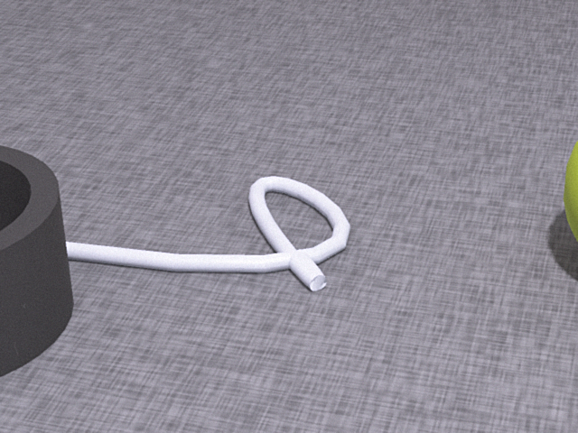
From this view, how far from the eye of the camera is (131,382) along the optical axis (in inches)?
16.67

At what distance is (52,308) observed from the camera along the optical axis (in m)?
0.44

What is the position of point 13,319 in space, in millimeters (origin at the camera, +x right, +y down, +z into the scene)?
(-94, 35, 422)

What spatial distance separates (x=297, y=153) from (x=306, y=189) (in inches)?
1.84

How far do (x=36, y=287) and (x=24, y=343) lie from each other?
2.0 centimetres

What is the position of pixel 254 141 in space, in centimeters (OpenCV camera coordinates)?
(-1.6, -3.5, 58.1)

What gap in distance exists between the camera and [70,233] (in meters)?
0.51

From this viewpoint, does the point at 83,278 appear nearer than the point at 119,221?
Yes

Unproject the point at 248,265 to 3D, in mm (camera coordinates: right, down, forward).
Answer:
(-15, 19, 478)

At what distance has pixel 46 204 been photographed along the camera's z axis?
434 millimetres

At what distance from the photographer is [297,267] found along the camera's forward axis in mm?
474

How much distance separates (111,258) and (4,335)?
0.240ft

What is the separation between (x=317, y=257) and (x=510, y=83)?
19.9cm

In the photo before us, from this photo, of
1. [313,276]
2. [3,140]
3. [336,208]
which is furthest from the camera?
[3,140]

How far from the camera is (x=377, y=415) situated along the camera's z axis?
1.331 feet

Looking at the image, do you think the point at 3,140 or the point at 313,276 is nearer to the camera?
the point at 313,276

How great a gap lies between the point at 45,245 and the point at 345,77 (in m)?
0.26

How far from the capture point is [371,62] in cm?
65.8

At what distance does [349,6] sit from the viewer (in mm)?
731

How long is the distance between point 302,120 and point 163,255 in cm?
14.3

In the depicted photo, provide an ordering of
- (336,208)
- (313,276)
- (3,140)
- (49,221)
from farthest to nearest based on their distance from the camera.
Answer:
(3,140) → (336,208) → (313,276) → (49,221)

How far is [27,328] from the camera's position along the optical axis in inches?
16.89
